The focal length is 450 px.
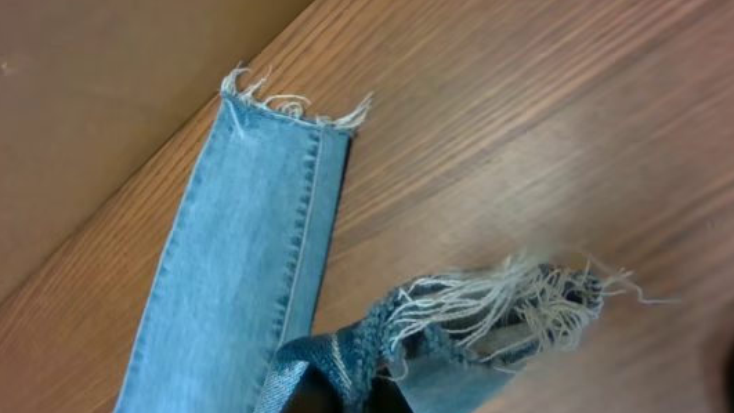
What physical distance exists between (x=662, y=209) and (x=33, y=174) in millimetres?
438

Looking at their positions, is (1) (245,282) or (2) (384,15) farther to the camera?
(1) (245,282)

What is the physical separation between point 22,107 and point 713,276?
0.424m

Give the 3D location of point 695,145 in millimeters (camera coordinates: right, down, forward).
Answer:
(175, -32, 245)

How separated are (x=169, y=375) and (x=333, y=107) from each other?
0.274 metres

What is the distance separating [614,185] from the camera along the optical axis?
0.259 meters

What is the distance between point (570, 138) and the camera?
10.58 inches

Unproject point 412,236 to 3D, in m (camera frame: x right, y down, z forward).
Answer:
(0.030, 0.020, 0.304)

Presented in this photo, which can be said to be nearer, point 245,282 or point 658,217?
point 658,217

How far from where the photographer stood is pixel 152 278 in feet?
1.299

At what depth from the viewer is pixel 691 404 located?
242 millimetres

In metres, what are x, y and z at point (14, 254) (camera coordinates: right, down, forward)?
(-0.346, 0.047, 0.419)

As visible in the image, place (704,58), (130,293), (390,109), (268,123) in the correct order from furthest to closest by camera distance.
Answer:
(130,293), (268,123), (390,109), (704,58)

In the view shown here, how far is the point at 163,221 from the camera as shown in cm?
39.2

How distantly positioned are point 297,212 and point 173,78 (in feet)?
0.470

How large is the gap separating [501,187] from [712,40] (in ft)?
0.427

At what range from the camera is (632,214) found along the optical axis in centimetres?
25.5

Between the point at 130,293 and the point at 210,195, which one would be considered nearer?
the point at 210,195

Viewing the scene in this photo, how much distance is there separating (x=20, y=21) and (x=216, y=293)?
22.7cm

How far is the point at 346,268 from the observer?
0.322 m

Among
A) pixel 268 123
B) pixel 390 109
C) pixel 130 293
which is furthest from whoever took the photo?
pixel 130 293

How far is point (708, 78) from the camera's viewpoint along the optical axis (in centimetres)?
24.4

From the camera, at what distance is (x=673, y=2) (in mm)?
251
